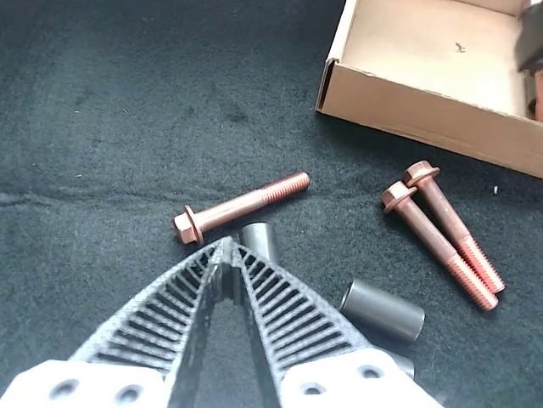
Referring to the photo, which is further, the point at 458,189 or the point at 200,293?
the point at 458,189

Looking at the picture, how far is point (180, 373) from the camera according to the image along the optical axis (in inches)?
3.19

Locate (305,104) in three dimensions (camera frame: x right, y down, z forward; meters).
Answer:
(0.025, -0.055, 0.228)

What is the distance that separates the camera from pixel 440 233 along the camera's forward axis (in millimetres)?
196

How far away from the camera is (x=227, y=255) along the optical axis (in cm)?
12.5

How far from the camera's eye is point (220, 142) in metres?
0.205

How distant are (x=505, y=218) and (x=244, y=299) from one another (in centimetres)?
16.9

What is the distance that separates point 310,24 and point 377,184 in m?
0.126

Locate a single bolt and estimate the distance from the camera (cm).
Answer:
(241, 207), 18.2 cm

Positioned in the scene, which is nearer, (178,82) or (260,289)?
(260,289)

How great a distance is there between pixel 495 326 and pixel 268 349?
14.5 cm

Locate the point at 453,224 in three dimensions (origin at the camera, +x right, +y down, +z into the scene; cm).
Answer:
(9.3, 1.3, 19.0)

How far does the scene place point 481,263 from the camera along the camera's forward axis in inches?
7.22

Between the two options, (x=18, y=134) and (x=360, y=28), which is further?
(x=360, y=28)

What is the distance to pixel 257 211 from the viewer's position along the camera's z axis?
0.192m

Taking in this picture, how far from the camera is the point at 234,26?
0.815ft

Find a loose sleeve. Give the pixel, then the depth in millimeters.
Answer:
[261,240], 178 millimeters

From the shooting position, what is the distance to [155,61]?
0.736ft

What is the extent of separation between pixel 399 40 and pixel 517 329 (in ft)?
0.617
